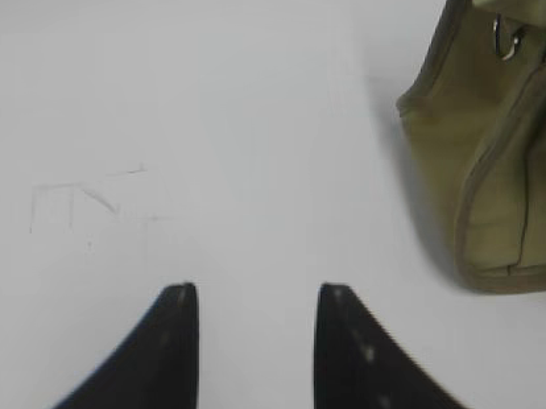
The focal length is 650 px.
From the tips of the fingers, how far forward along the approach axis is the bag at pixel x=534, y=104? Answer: 204 mm
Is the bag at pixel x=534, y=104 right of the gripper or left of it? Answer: right
